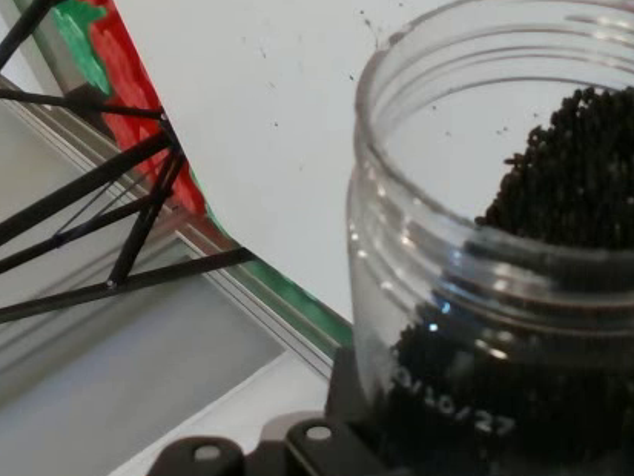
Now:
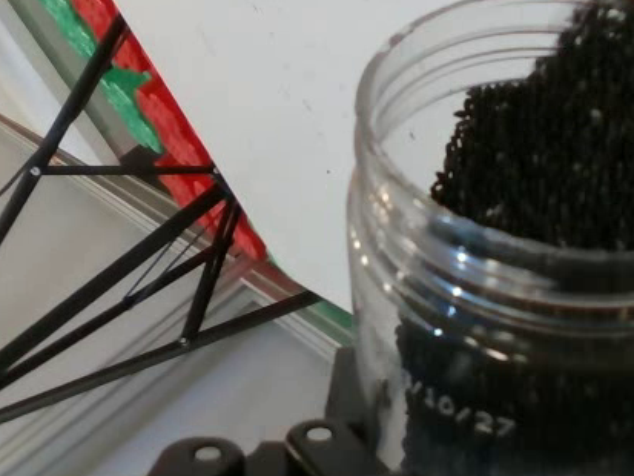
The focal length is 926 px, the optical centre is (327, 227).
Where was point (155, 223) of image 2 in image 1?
[91, 163]
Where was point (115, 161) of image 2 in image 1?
[60, 95]
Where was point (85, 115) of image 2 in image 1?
[34, 44]
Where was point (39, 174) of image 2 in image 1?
out of view
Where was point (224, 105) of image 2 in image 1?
[180, 46]
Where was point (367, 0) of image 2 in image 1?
out of view
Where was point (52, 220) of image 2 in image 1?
out of view
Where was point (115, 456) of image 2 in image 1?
[26, 394]
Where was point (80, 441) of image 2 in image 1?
out of view
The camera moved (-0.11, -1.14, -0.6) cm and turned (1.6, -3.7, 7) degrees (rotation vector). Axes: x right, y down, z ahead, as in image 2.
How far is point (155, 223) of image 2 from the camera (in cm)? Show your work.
In image 1: (91, 163)
Lens distortion: small
Corrected for the turn = (91, 163) rotated by (-1.6, 3.7, -7) degrees = (149, 215)
Parallax in y = 215 - 223 = -8 px, too small to triangulate
Estimated depth: about 155.3 cm
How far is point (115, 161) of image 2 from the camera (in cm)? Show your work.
In image 1: (60, 95)
Lens distortion: small
Corrected for the turn = (60, 95) rotated by (-1.6, 3.7, -7) degrees = (112, 152)
Parallax in y = 152 - 161 = -9 px, too small to triangulate
Estimated depth: about 141.8 cm
